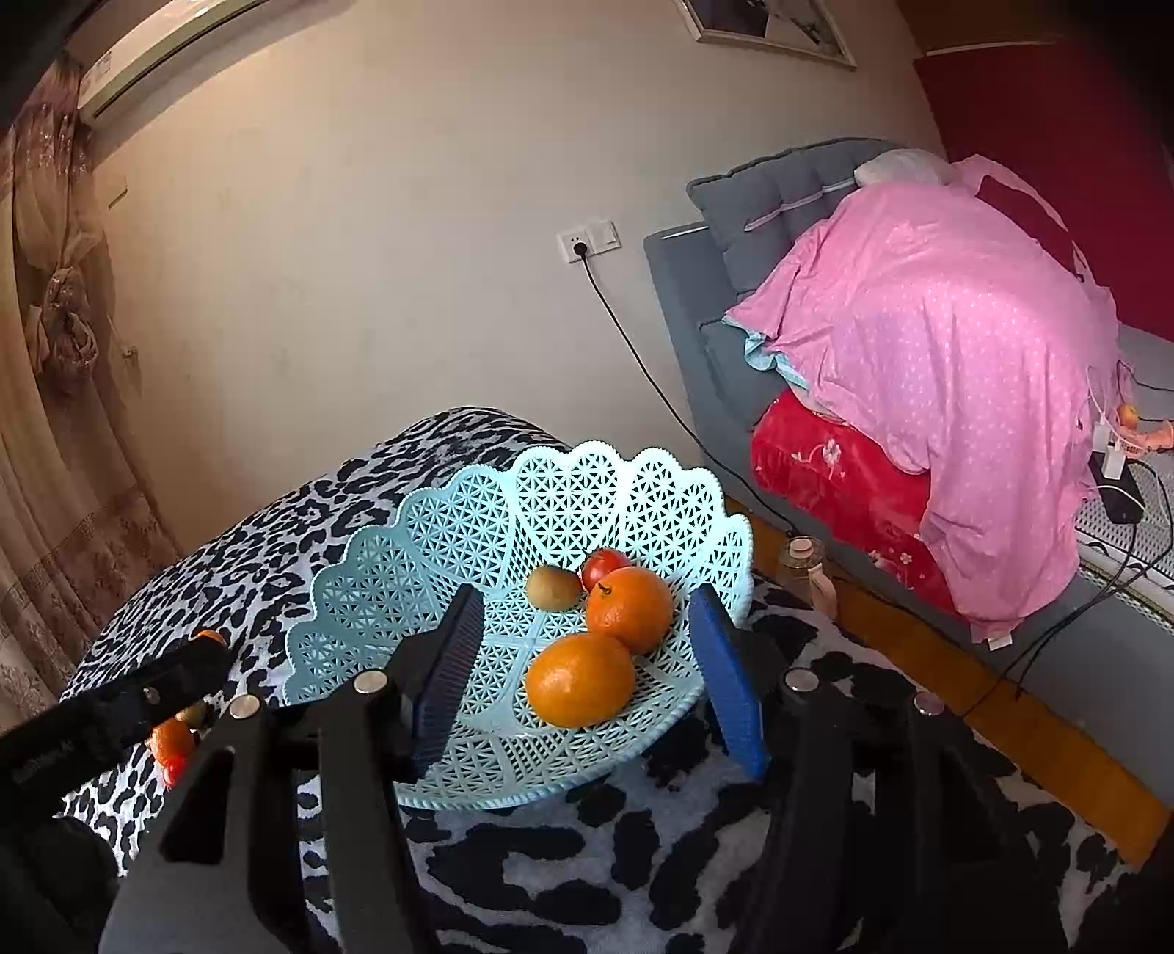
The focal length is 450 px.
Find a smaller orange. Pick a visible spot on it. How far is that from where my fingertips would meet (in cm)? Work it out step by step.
Where the fingertips would meet: at (585, 606), depth ~ 12.9 cm
Smaller orange: at (629, 604), depth ~ 17.9 cm
Ahead = object depth - fingertip depth = 17.9 - 12.9 = 5.0 cm
Right of the fingertips ~ 1.9 cm
Down from the fingertips ~ 1.4 cm
Straight-line distance = sqrt(ahead**2 + right**2 + down**2) = sqrt(5.0**2 + 1.9**2 + 1.4**2) = 5.5 cm
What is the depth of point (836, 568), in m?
1.011
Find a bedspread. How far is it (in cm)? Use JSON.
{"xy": [923, 316], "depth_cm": 57.9}
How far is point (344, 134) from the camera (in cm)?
81.8
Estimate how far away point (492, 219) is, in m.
1.061
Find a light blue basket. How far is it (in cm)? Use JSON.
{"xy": [483, 528], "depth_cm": 27.7}
